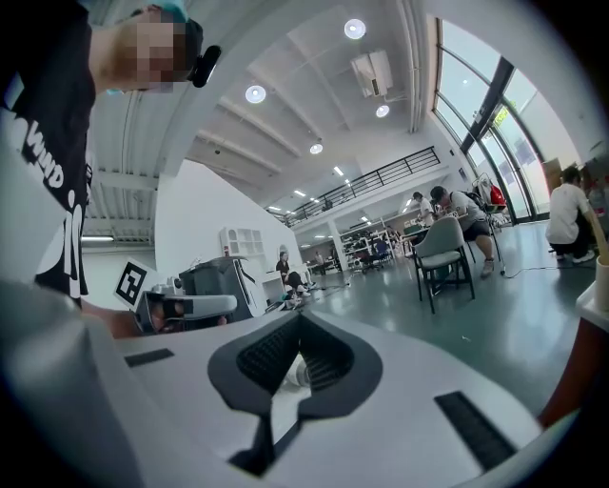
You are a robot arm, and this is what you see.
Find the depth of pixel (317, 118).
187 in.
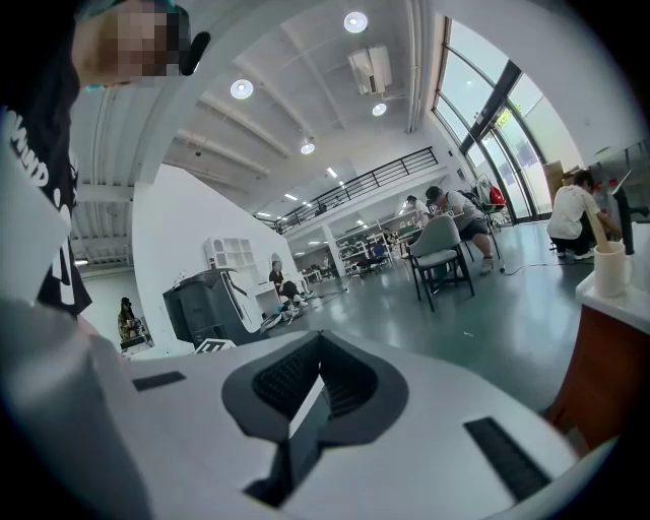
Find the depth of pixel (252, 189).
285 in.
